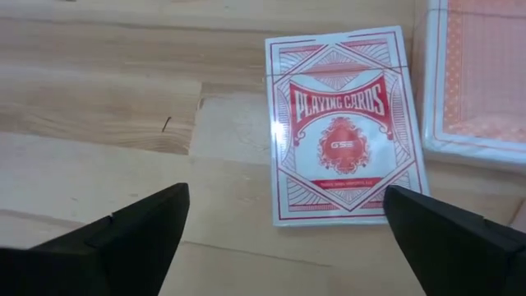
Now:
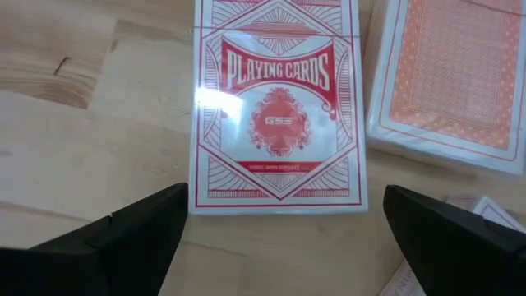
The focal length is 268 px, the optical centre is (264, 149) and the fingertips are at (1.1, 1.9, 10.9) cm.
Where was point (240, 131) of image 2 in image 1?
[311, 156]
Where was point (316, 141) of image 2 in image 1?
[376, 159]
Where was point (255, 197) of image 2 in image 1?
[328, 210]
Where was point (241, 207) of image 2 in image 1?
[317, 219]
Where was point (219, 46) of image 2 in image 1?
[287, 88]
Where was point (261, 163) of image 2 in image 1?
[331, 181]
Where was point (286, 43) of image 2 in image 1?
[343, 80]
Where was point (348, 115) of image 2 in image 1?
[404, 134]
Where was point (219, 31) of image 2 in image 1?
[287, 76]
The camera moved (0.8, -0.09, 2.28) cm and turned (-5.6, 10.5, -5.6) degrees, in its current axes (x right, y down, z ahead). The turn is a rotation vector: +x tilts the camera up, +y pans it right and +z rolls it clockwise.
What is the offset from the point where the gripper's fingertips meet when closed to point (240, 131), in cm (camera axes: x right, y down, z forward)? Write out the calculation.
In image 1: (311, 156)
Lens distortion: small
Corrected for the turn = (311, 156) rotated by (5.6, -10.5, 5.6) degrees = (262, 132)
Shift in x = 262 - 240 = 22 px
Pixels from centre = 262 - 264 = -2 px
Depth = (focal length · move right - pixels from centre · move ahead) / shift = (268 · 0.8 - (-2) · 2.28) / 22 = (214.4 - (-4.56)) / 22 = 218.96 / 22 = 10.0 cm
Right of the camera = (x - centre x) · depth / focal length = (240 - 264) · 10.0 / 268 = -0.9 cm
Down from the camera = (y - centre y) · depth / focal length = (131 - 149) · 10.0 / 268 = -0.7 cm
Offset = (right, down, depth) - fingertips = (-0.9, -0.7, 10.0) - (1.1, 1.9, 10.9) = (-2.0, -2.6, -0.9) cm
Between the fingers? no
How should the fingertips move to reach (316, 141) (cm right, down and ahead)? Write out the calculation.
In image 1: (376, 159)
Lens distortion: small
Corrected for the turn = (376, 159) rotated by (5.6, -10.5, 5.6) degrees = (322, 141)
Shift in x = 322 - 316 = 6 px, too small to triangulate
Depth ≈ 10.0 cm
Right of the camera = (x - centre x) · depth / focal length = (316 - 264) · 10.0 / 268 = 1.9 cm
Down from the camera = (y - centre y) · depth / focal length = (141 - 149) · 10.0 / 268 = -0.3 cm
Offset = (right, down, depth) - fingertips = (1.9, -0.3, 10.0) - (1.1, 1.9, 10.9) = (0.8, -2.2, -0.9) cm
Between the fingers? no
